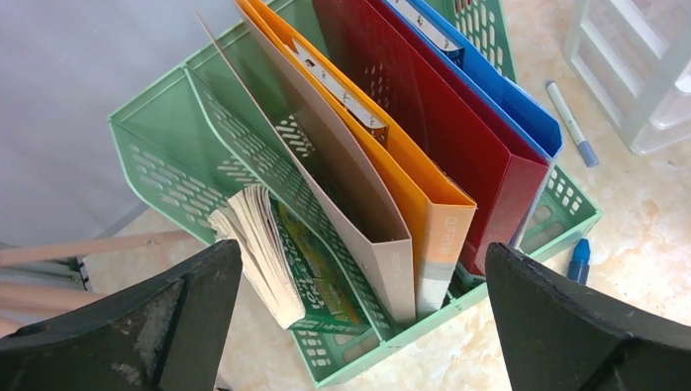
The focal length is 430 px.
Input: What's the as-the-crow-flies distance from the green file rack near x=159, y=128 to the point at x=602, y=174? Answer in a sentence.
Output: My estimate is 18.8 in.
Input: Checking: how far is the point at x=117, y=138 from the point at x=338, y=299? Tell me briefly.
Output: Estimated: 9.8 in.
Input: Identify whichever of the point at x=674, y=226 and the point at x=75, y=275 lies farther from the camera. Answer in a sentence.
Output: The point at x=75, y=275 lies farther out.
